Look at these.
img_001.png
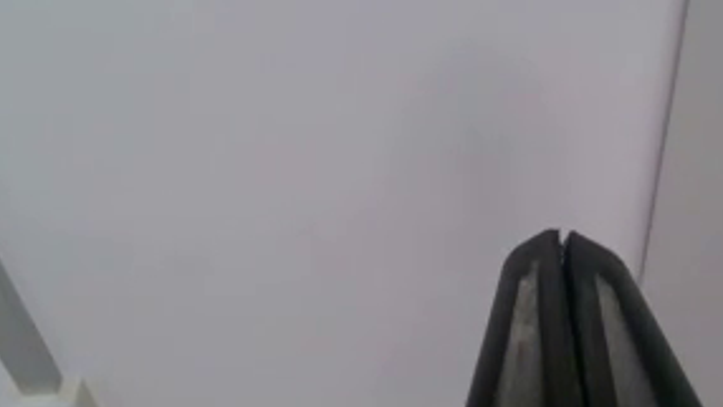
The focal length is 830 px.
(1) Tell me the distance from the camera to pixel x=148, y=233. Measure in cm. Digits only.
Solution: 80.3
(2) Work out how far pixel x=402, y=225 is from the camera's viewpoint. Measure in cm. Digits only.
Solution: 78.8
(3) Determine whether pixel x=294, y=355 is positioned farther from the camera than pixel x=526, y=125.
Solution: yes
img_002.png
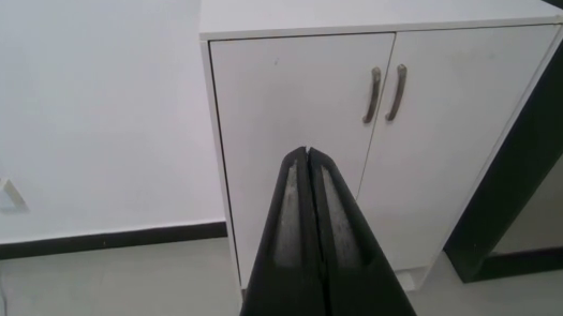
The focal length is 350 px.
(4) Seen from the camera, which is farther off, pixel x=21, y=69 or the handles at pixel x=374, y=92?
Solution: pixel x=21, y=69
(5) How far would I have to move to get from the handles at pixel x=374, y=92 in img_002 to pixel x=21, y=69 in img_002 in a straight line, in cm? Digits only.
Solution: 75.7
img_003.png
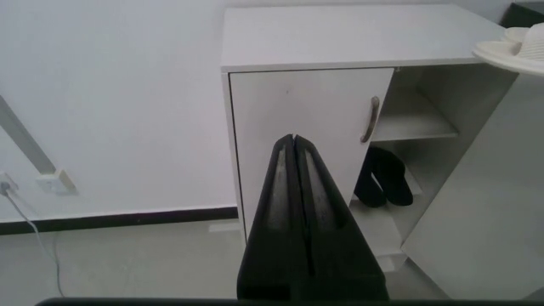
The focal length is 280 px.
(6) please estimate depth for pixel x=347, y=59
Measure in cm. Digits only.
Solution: 42.6
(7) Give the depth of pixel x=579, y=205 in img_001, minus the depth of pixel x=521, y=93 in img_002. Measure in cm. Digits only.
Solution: 13.1
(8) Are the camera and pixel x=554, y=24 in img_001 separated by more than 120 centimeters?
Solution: no
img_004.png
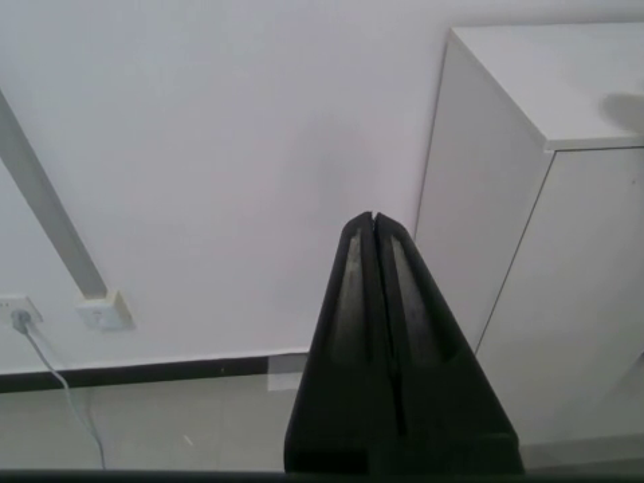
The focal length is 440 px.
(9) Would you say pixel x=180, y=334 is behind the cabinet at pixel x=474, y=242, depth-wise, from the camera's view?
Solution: yes
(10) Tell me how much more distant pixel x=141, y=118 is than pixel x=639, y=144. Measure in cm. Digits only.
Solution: 29.9
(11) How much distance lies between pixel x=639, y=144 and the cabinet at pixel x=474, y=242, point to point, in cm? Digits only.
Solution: 21.8
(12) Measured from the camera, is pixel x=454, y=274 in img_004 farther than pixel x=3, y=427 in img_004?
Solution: no
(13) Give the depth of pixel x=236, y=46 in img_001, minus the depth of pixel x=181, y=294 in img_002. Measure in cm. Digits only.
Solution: -40.4
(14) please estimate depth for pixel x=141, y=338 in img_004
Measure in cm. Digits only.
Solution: 102.0
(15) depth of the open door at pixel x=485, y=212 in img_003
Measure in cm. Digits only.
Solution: 67.0
